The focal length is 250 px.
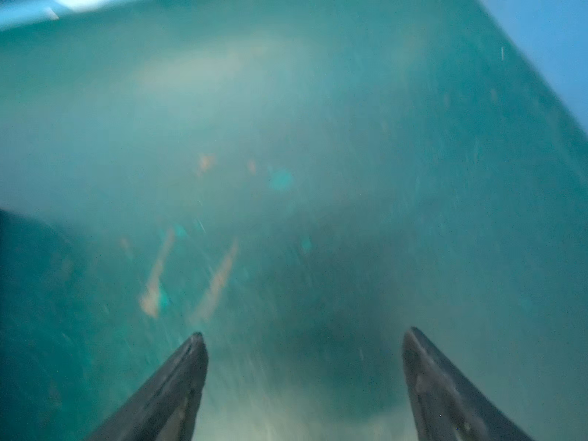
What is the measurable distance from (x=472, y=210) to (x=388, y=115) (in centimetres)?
9.9

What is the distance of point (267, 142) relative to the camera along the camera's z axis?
21.6cm

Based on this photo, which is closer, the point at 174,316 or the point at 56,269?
the point at 174,316

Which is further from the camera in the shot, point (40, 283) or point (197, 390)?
point (40, 283)

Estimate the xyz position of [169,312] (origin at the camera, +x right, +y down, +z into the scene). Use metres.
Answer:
(-0.085, 0.058, 0.172)

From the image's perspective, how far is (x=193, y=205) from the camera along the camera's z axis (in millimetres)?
201

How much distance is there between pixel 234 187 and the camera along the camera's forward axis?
20.2 cm

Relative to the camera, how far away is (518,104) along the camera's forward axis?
204 mm

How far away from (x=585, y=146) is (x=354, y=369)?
0.235m

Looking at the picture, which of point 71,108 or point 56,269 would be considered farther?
point 71,108

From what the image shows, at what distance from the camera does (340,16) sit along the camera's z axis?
0.878 ft

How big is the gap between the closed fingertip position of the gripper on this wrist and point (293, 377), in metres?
0.068

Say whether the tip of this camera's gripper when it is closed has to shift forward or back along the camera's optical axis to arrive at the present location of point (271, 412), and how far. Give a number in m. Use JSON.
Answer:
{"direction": "forward", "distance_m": 0.050}

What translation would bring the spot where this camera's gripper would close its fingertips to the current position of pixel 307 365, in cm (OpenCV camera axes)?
(0.8, 3.5, 5.6)

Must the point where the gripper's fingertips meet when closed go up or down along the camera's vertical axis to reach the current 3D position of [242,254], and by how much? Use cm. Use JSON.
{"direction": "up", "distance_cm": 2.4}

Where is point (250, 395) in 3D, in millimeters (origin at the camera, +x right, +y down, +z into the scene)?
(-26, 96, 150)

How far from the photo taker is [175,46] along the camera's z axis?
0.907 ft

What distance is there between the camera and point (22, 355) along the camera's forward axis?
0.563ft

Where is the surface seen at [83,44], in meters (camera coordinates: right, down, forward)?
(-0.257, -0.201, 0.295)

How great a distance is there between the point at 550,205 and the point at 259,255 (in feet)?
0.685

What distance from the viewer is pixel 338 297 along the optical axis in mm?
164

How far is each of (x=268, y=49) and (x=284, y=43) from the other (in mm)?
18

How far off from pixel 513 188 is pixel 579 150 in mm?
65

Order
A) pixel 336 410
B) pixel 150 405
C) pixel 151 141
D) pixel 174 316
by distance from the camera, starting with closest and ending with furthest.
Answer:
pixel 150 405 → pixel 336 410 → pixel 174 316 → pixel 151 141

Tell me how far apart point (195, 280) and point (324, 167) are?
0.416 feet

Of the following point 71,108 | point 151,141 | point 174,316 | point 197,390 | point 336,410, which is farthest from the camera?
point 71,108

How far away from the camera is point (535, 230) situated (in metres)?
0.166
